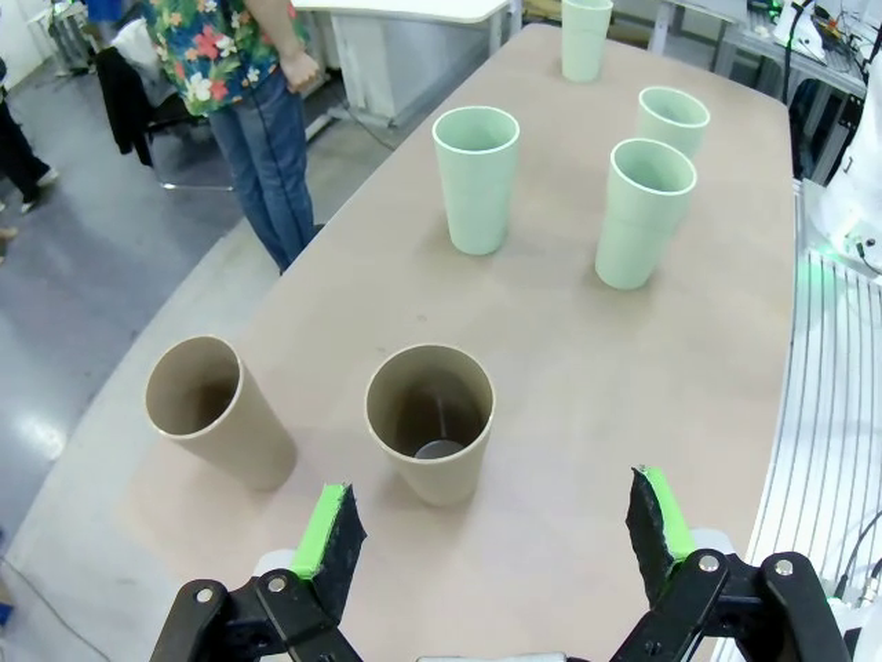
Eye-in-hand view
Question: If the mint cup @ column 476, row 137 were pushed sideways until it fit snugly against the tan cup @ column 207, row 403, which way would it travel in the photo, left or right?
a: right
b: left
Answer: b

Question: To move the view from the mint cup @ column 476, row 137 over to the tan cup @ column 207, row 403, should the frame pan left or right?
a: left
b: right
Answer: a

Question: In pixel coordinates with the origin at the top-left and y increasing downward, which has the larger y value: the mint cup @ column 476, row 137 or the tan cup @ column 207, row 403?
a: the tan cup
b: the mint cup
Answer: a

